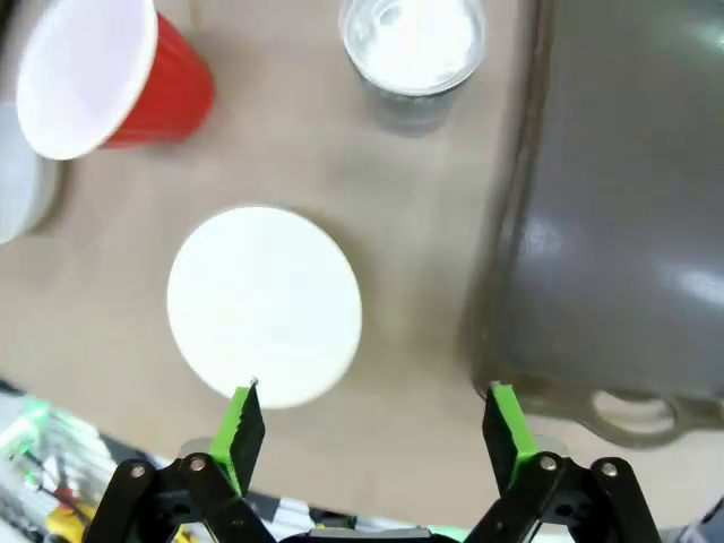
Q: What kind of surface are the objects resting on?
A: A plain beige tabletop
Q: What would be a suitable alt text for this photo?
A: A robot gripper hovers near a round white object, with cups and a dark pan with a looped handle nearby.
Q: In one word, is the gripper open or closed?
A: Open
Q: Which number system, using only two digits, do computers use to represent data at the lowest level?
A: Binary
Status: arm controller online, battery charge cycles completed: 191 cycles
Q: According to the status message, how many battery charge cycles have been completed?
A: The battery has completed 191 charge cycles.
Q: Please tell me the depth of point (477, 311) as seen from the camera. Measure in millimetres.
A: about 259 mm
